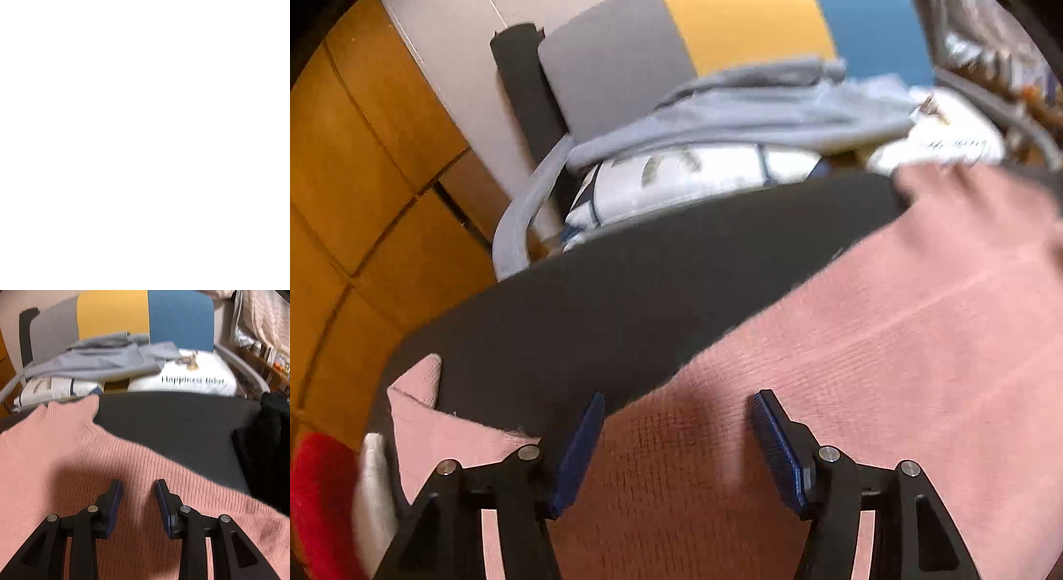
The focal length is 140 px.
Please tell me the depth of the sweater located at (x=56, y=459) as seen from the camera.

13.1 cm

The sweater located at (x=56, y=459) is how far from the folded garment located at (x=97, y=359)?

50.0 cm

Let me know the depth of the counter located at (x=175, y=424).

18.1 cm

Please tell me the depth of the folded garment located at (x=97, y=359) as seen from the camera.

48.2 cm

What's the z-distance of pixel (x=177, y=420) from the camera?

18.5 cm

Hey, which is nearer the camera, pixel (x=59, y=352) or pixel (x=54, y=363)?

pixel (x=54, y=363)

